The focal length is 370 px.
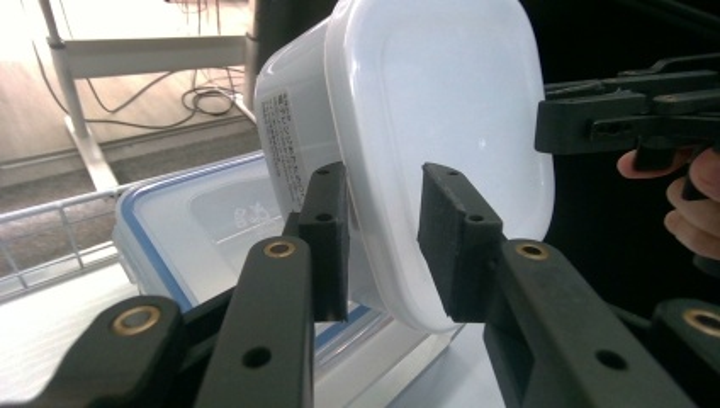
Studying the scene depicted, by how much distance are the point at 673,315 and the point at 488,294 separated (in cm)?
3.3

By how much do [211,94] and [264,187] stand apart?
2.01 meters

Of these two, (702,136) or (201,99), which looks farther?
(201,99)

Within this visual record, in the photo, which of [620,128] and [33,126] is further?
[33,126]

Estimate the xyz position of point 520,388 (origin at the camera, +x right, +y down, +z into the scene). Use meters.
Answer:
(0.030, 0.035, 0.069)

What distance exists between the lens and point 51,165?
1.35m

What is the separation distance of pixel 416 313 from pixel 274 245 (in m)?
0.08

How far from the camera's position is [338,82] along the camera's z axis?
11.5 cm

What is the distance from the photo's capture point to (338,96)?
11.6cm

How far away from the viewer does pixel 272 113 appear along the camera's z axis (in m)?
0.16

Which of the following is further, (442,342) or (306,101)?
(442,342)

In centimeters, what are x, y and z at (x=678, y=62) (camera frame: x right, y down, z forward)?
(17.4, -7.8, 20.0)

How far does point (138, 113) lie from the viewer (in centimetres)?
169.8

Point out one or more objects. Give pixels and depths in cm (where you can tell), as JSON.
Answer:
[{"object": "blue-rimmed lid", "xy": [194, 223], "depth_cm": 18.0}, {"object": "white lidded container", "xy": [442, 111], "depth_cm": 15.5}, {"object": "wire basket", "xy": [53, 230]}]

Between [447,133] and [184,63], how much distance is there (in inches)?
69.38

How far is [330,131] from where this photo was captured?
131 millimetres

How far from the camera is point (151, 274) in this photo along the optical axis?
0.517 ft

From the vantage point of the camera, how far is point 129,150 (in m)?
1.52
